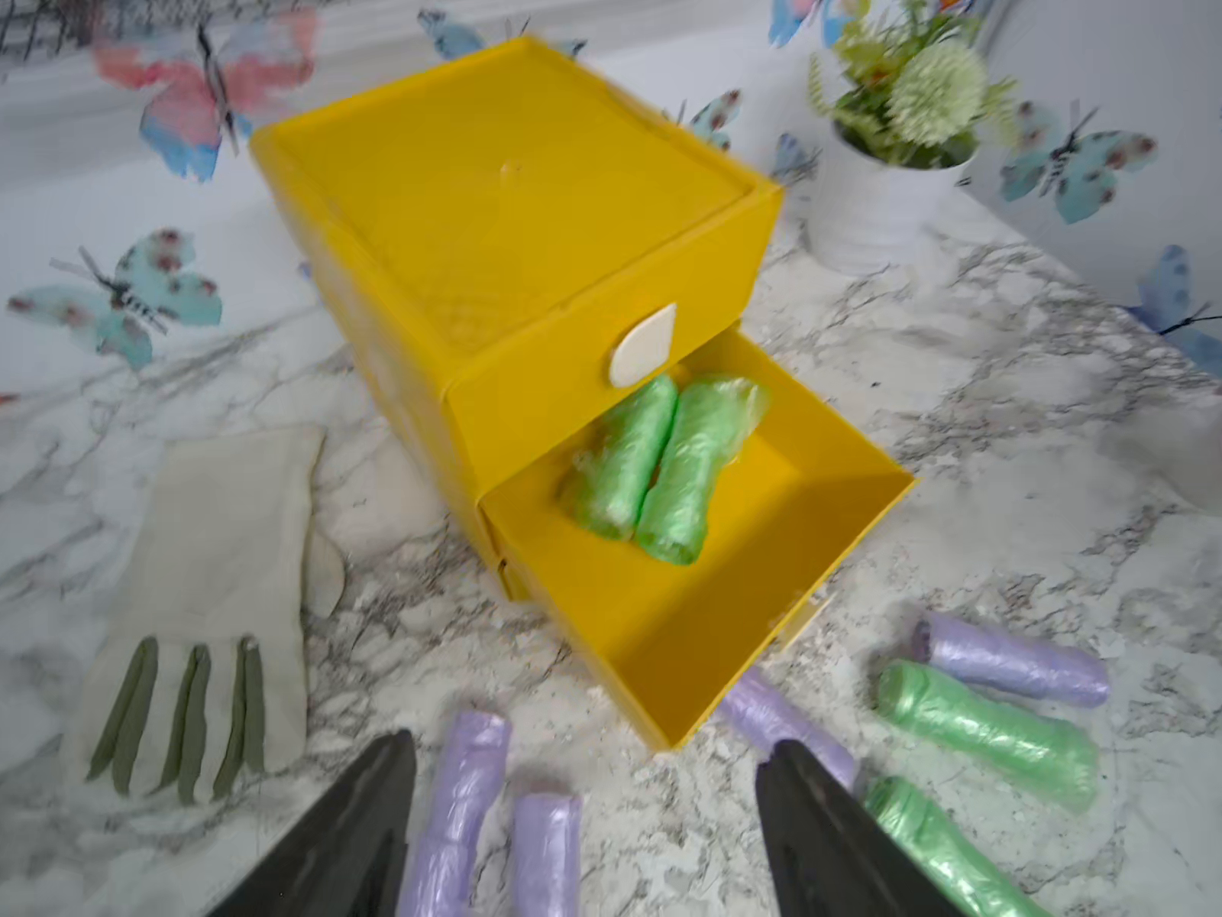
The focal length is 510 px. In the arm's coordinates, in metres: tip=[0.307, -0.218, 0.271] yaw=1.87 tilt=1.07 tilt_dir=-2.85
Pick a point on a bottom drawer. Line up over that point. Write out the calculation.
Bottom drawer: at (666, 628)
Where the gripper would land: (574, 816)
Offset right in the picture ≈ 0.053 m
Offset up in the picture ≈ 0.082 m
Picture right, in the arm's axes = (cos(yaw), sin(yaw)) = (cos(1.87), sin(1.87)) = (-0.295, 0.956)
Picture up, in the arm's axes = (-sin(yaw), cos(yaw)) = (-0.956, -0.295)
Move = offset right × picture right + offset up × picture up = 0.053 × (-0.295, 0.956) + 0.082 × (-0.956, -0.295) = (-0.094, 0.026) m
Goal = tip + move = (0.307, -0.218) + (-0.094, 0.026) = (0.213, -0.192) m
Length of the move = √((-0.094)² + 0.026²) = 0.098 m
Lined up already (within 0.02 m)? 0.098 ≥ 0.02, so no
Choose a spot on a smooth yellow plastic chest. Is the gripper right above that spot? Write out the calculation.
Smooth yellow plastic chest: at (503, 212)
Where the gripper would land: (574, 816)
Offset right in the picture ≈ -0.033 m
Offset up in the picture ≈ 0.215 m
Picture right, in the arm's axes = (cos(yaw), sin(yaw)) = (cos(1.87), sin(1.87)) = (-0.295, 0.956)
Picture up, in the arm's axes = (-sin(yaw), cos(yaw)) = (-0.956, -0.295)
Move = offset right × picture right + offset up × picture up = -0.033 × (-0.295, 0.956) + 0.215 × (-0.956, -0.295) = (-0.196, -0.095) m
Goal = tip + move = (0.307, -0.218) + (-0.196, -0.095) = (0.111, -0.313) m
Length of the move = √((-0.196)² + (-0.095)²) = 0.218 m
Lined up (within 0.02 m)? 0.218 ≥ 0.02, so no
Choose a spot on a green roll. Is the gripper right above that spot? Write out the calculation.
Green roll: at (1038, 750)
Where the gripper would land: (574, 816)
Offset right in the picture ≈ 0.270 m
Offset up in the picture ≈ 0.028 m
Picture right, in the arm's axes = (cos(yaw), sin(yaw)) = (cos(1.87), sin(1.87)) = (-0.295, 0.956)
Picture up, in the arm's axes = (-sin(yaw), cos(yaw)) = (-0.956, -0.295)
Move = offset right × picture right + offset up × picture up = 0.270 × (-0.295, 0.956) + 0.028 × (-0.956, -0.295) = (-0.106, 0.250) m
Goal = tip + move = (0.307, -0.218) + (-0.106, 0.250) = (0.201, 0.032) m
Length of the move = √((-0.106)² + 0.250²) = 0.272 m
Lined up (within 0.02 m)? 0.272 ≥ 0.02, so no
